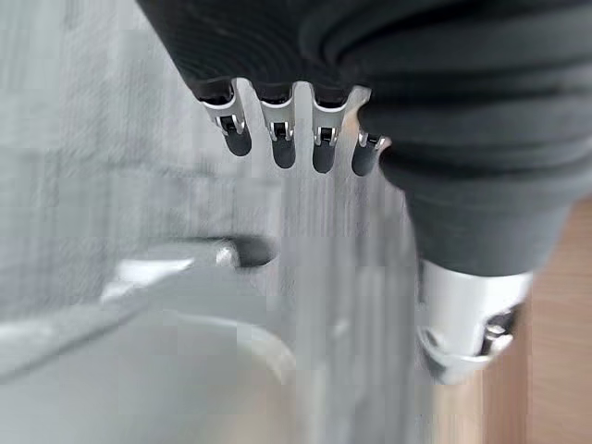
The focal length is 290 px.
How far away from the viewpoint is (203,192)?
0.560 metres

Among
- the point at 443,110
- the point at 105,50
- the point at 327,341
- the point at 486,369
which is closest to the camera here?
the point at 443,110

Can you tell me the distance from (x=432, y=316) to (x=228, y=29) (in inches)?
3.19

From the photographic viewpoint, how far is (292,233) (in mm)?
640

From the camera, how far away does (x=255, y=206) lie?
604 mm

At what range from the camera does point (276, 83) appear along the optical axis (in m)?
0.076

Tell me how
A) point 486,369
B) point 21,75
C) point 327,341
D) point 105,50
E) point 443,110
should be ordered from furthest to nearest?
1. point 486,369
2. point 327,341
3. point 105,50
4. point 21,75
5. point 443,110

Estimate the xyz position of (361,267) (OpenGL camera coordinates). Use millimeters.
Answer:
(145, -76, -726)

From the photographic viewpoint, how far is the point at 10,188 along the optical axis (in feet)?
1.425

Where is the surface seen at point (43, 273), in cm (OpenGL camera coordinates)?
(-40.3, -5.6, -44.9)

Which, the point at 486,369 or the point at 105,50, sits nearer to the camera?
the point at 105,50

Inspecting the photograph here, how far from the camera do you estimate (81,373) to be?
0.206m

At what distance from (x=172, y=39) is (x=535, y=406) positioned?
1.213 meters

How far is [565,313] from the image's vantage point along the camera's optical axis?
0.825 metres

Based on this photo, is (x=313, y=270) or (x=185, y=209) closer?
(x=185, y=209)

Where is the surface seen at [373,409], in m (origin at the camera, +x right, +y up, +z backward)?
(0.176, -0.434, -0.733)

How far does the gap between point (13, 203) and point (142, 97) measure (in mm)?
265

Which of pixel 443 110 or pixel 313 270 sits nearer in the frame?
pixel 443 110

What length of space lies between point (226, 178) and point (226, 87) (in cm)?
49.4

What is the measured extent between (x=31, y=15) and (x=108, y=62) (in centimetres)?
12.6

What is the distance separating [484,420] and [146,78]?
114.7 centimetres

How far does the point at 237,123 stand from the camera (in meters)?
0.144

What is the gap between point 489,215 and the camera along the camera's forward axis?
0.051 m
